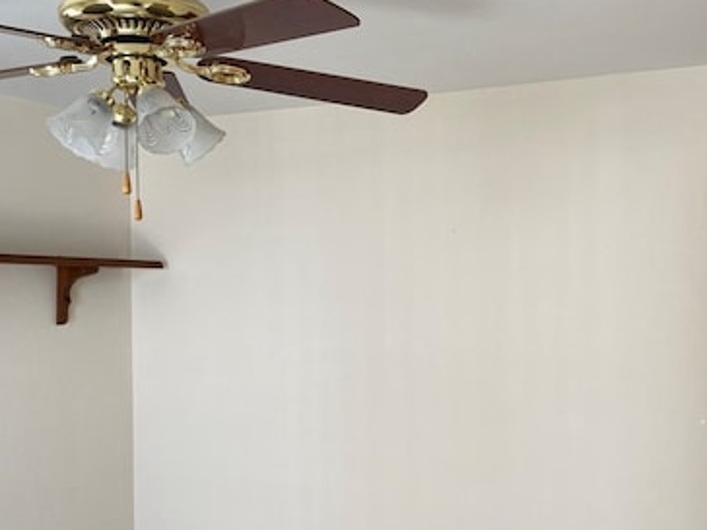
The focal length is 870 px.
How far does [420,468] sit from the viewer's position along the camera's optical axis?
10.9 feet

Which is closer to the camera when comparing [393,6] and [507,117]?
[393,6]

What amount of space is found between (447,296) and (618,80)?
0.98 metres

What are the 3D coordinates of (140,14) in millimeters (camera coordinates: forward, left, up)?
(1600, 382, 451)

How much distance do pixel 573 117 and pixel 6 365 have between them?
2345mm

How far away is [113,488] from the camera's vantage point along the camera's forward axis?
3867 mm

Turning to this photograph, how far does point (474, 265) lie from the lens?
10.6 ft

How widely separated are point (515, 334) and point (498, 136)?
0.73m

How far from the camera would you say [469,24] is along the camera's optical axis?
2.47m

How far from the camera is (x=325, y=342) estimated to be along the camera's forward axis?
352 centimetres

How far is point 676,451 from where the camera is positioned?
2899 millimetres

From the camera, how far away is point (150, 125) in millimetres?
1790

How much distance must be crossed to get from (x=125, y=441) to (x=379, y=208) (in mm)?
1611

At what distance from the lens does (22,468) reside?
3447 millimetres

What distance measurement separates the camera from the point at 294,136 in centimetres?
363

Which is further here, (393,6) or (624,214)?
(624,214)

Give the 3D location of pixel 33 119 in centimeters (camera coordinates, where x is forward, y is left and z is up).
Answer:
(356, 128, 58)

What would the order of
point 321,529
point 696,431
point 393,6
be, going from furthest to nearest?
1. point 321,529
2. point 696,431
3. point 393,6

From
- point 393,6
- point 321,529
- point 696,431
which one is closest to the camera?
point 393,6

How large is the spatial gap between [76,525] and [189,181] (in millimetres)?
1549

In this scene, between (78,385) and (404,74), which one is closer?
(404,74)

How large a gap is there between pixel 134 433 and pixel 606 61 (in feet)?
8.48

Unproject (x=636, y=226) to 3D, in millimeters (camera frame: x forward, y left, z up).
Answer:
(2979, -977, 134)
